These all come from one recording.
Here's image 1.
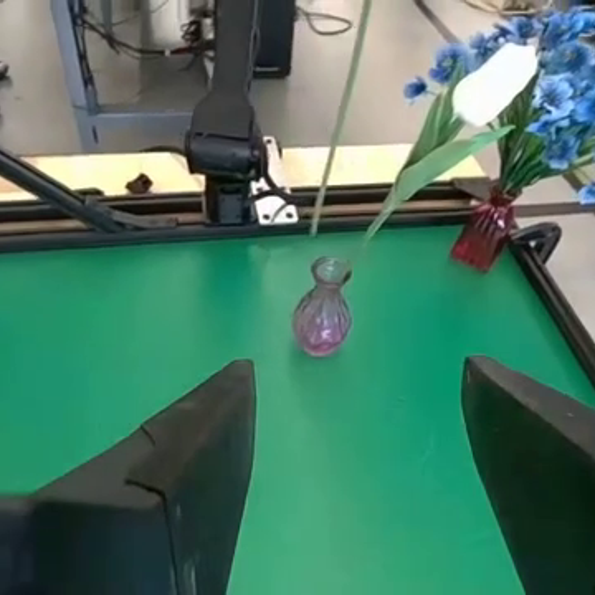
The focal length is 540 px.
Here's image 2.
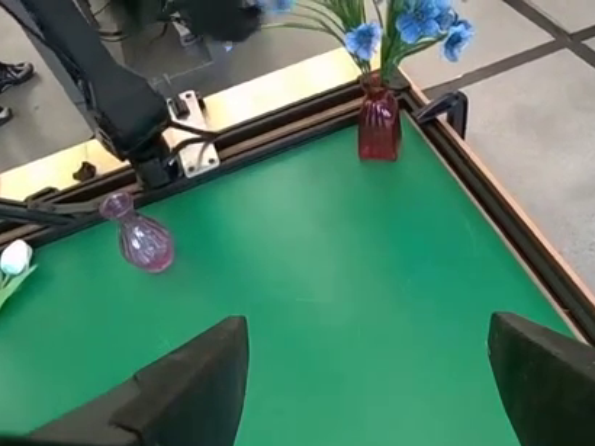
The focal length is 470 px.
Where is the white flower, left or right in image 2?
left

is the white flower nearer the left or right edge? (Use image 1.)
right

